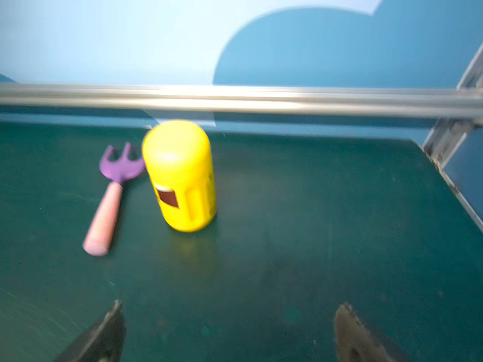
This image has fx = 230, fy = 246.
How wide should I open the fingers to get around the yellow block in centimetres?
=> 6.9 cm
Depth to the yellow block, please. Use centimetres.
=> 25.4 cm
